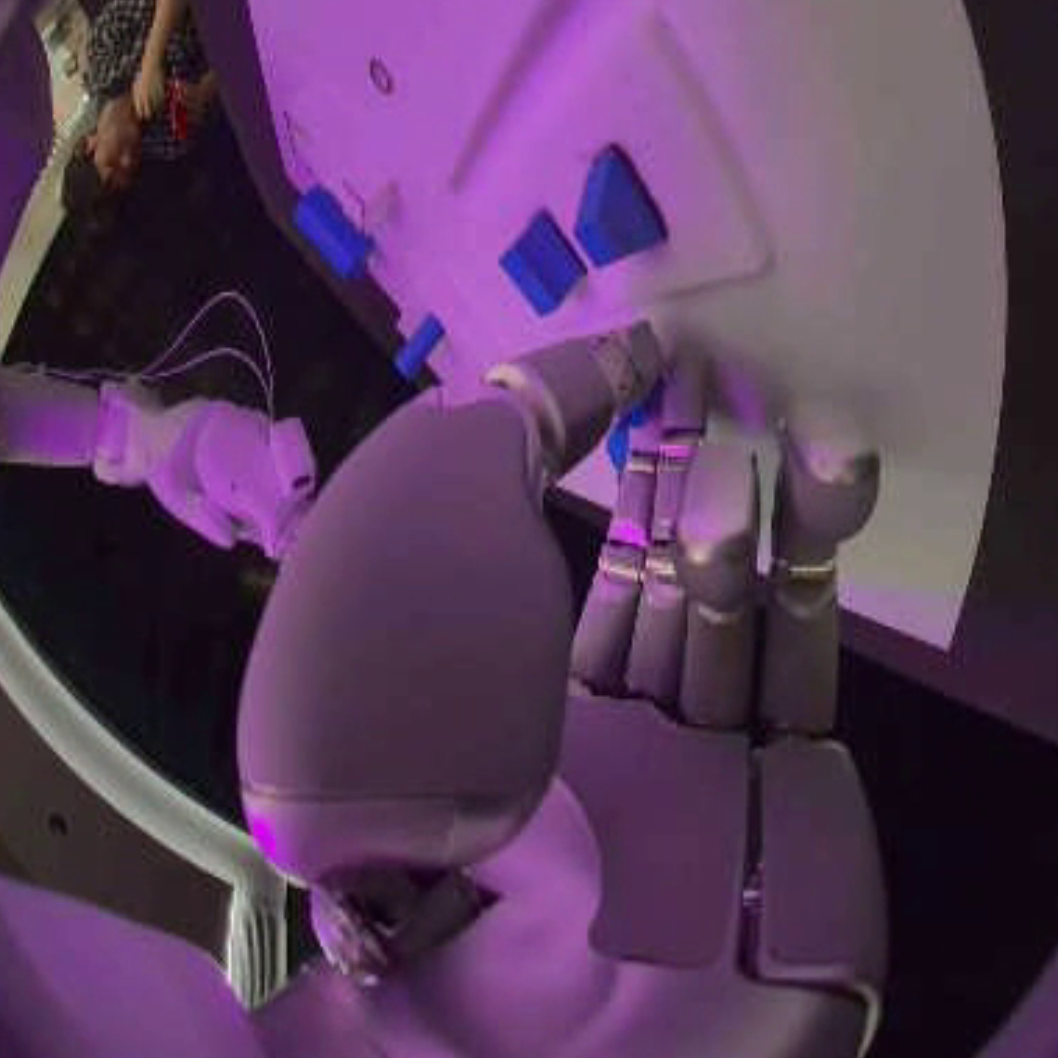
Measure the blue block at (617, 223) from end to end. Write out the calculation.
True span: about 1.8 cm
Edge pixels: (589, 174), (633, 251)
Span in the image = sqrt((633 - 589)^2 + (251 - 174)^2) = 89 px
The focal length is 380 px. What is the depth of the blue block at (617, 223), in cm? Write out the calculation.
Distance = focal length * true span / span in the image = 380 * 1.8 / 89 = 7.7 cm
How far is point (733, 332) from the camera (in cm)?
9.8
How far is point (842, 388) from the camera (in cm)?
8.2
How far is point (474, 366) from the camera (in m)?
0.278
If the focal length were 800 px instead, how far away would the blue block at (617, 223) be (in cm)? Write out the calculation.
Distance = focal length * true span / span in the image = 800 * 1.8 / 89 = 16.2 cm
